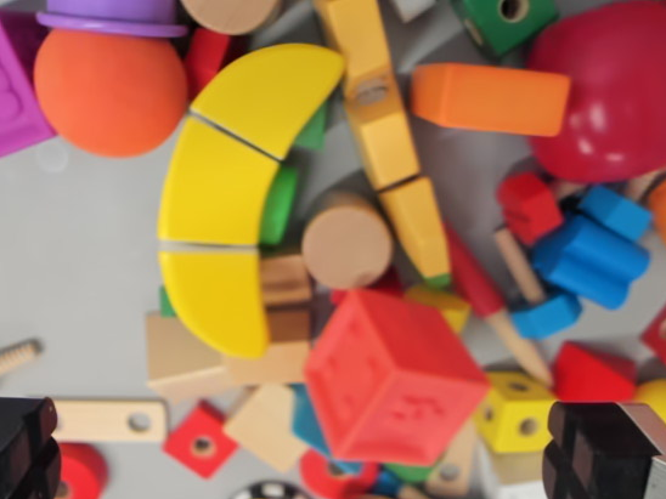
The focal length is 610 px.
measured depth of the surface at (62, 493): 365 mm
the surface at (563, 344) depth from viewpoint: 353 mm
estimated depth of the surface at (193, 469): 362 mm
the surface at (106, 373) observed depth: 353 mm
lens-to-surface at (202, 128) distance: 243 mm
the surface at (202, 128) → the surface at (106, 373) length: 179 mm
the surface at (472, 12) z-depth: 274 mm
the surface at (291, 26) range from camera: 298 mm
